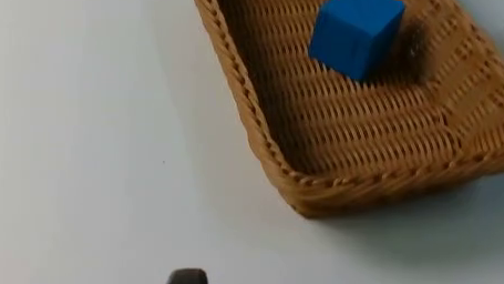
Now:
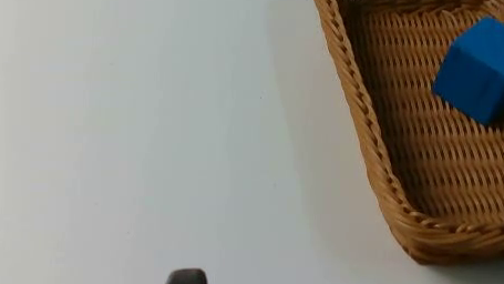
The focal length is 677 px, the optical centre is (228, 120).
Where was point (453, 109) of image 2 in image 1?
[330, 70]
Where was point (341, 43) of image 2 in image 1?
[215, 18]
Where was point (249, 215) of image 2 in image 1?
[142, 196]
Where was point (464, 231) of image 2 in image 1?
[340, 184]
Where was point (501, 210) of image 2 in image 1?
[379, 160]
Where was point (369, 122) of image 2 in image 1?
[246, 91]
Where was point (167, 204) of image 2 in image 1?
[57, 196]
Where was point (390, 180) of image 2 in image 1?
[269, 144]
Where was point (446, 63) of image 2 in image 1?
[318, 28]
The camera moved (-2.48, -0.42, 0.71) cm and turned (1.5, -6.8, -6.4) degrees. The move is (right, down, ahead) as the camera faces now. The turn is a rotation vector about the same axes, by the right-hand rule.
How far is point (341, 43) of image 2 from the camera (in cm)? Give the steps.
Match in image 1: (215, 18)
Lens distortion: small
Corrected for the turn = (215, 18) rotated by (-1.5, 6.8, 6.4) degrees = (306, 39)
Shift in x = 306 - 341 = -35 px
Pixels from centre = 306 - 228 = 78 px
Depth = (focal length × move right - pixels from centre × move ahead) / shift = (677 × (-2.48) - 78 × 0.71) / (-35) = (-1678.96 - 55.38) / (-35) = -1734.34 / (-35) = 49.6 cm
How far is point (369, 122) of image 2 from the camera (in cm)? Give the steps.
Match in image 1: (246, 91)
Lens distortion: small
Corrected for the turn = (246, 91) rotated by (-1.5, 6.8, 6.4) degrees = (329, 115)
Shift in x = 329 - 369 = -40 px
Pixels from centre = 329 - 228 = 101 px
Depth = (focal length × move right - pixels from centre × move ahead) / shift = (677 × (-2.48) - 101 × 0.71) / (-40) = (-1678.96 - 71.71) / (-40) = -1750.67 / (-40) = 43.8 cm
